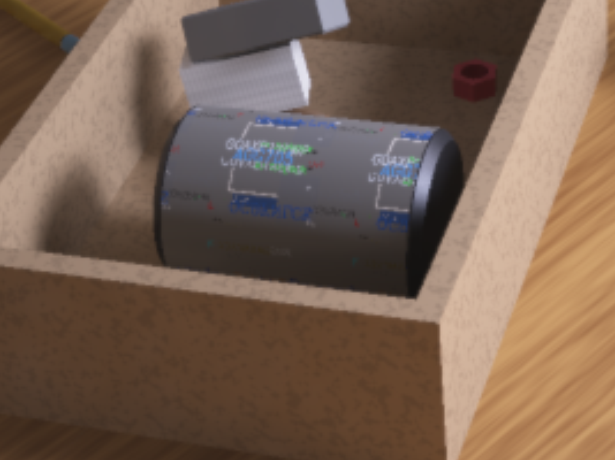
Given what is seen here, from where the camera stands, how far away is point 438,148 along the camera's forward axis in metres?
0.80

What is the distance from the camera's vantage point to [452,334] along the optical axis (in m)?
0.73

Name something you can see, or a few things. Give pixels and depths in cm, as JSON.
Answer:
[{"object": "nut", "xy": [475, 81], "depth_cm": 95.0}, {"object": "can", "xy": [305, 198], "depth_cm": 79.5}, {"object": "block", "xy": [266, 21], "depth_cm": 88.9}]

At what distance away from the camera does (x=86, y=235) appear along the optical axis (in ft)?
2.92

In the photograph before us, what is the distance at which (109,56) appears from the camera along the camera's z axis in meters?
0.89

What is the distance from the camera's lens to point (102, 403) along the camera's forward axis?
786mm

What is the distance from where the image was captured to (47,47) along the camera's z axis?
1.03 metres

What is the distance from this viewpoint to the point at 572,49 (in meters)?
0.89

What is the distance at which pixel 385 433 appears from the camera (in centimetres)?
75.0
